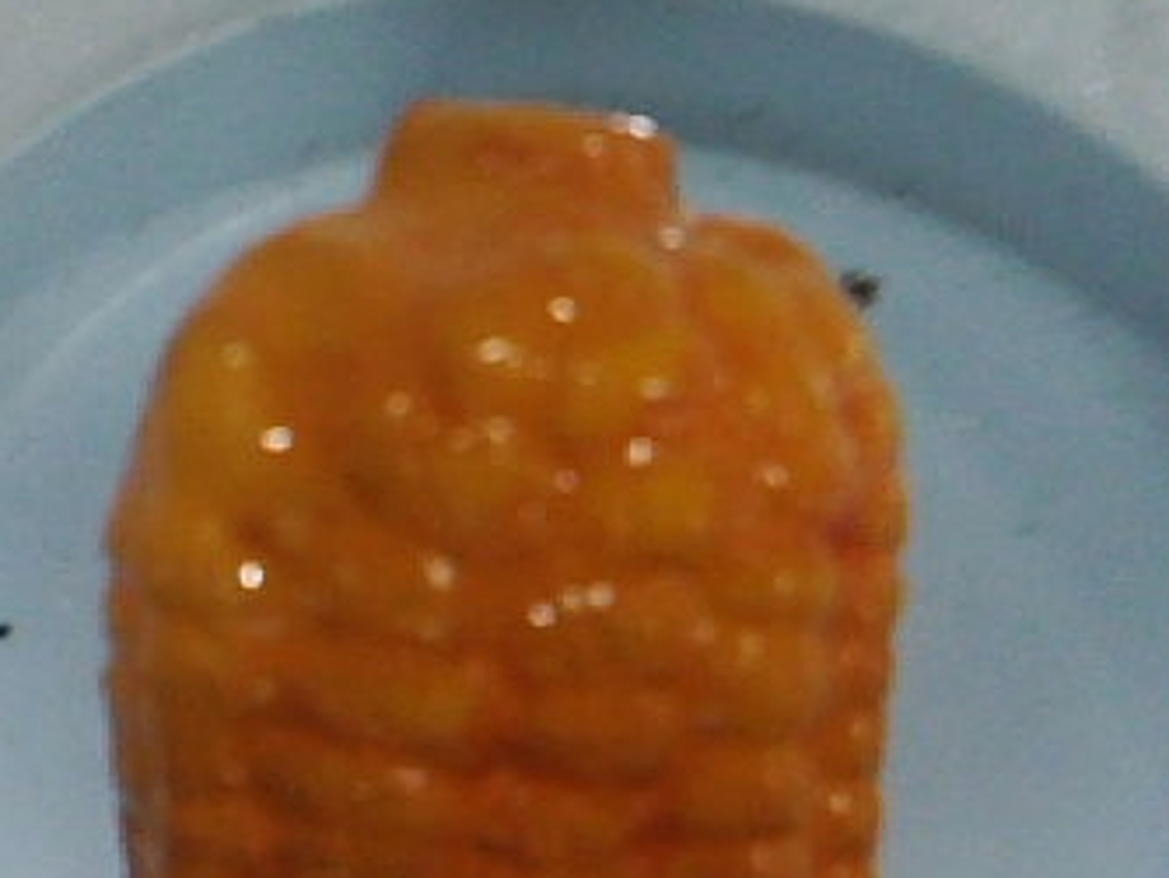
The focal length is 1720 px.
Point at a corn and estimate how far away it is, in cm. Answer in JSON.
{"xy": [509, 519], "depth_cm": 8.0}
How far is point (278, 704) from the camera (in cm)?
8.2
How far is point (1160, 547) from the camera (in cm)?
16.6
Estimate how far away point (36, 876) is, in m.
0.182
